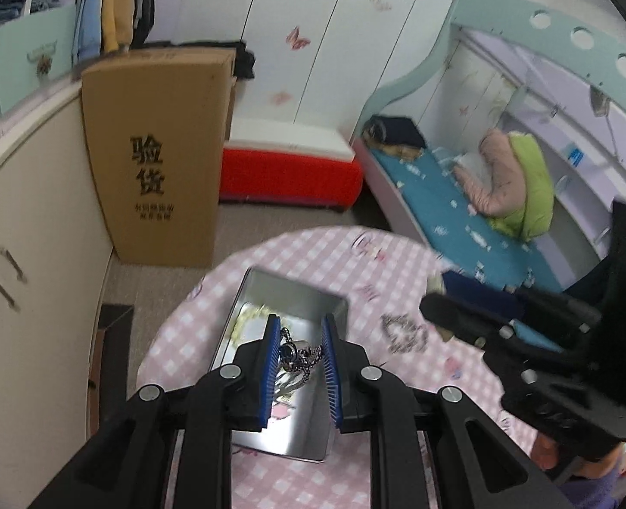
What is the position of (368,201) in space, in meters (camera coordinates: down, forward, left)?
(-0.346, 1.698, -0.362)

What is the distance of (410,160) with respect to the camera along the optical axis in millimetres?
1418

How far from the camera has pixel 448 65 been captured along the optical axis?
3.905ft

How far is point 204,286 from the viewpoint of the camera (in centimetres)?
27.1

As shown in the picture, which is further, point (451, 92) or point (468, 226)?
point (451, 92)

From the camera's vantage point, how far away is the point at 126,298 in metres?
0.875

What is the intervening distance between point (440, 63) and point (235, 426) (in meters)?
1.816

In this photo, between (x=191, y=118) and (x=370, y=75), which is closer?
(x=191, y=118)

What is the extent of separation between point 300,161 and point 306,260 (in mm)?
987

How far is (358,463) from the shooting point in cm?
19.3

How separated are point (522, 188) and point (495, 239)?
35.0cm

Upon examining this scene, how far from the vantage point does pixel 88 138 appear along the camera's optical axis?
0.526 m

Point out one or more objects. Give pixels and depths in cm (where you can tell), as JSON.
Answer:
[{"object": "pale bead bracelet", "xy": [247, 318]}, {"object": "bed", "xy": [465, 213], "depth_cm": 123.4}, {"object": "silver chain necklace", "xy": [299, 357]}, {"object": "silver chain bracelet", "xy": [403, 333]}, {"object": "tall cardboard carton", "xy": [155, 157], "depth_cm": 66.1}, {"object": "pink checked table", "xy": [387, 264], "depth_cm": 37.4}]

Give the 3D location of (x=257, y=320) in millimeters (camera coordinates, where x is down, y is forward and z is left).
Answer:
(67, 263, 56)

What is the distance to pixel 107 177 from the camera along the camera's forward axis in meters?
0.651

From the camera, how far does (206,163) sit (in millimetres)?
736

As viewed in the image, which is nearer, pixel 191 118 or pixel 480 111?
pixel 191 118

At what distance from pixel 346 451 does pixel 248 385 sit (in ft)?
0.641
